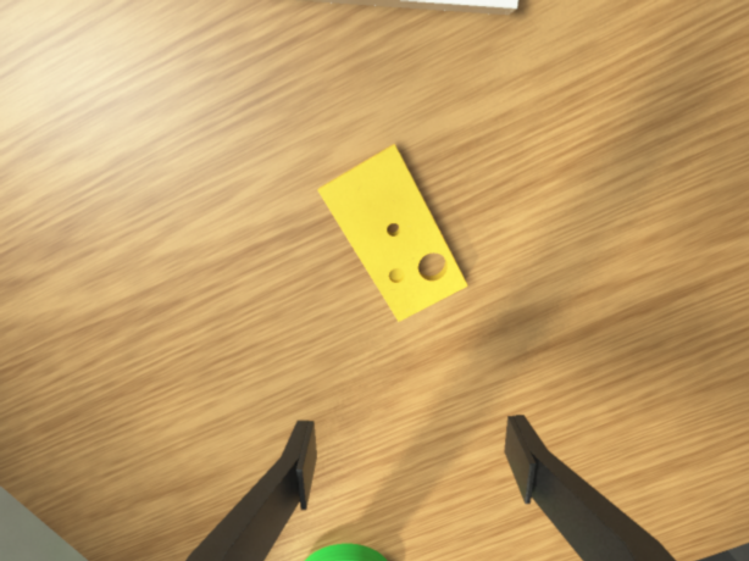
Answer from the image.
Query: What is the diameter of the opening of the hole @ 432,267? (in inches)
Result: ~0.8 in.
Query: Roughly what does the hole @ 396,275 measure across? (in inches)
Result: ~0.4 in.
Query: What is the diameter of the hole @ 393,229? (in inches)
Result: ~0.4 in.
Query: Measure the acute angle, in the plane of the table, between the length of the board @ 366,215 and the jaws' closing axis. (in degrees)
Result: ~62 degrees.
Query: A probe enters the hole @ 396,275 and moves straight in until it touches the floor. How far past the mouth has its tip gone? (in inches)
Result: ~0.2 in.
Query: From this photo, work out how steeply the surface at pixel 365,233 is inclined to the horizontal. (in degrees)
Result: ~0 degrees.
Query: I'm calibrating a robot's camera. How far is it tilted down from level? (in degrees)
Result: ~69 degrees.
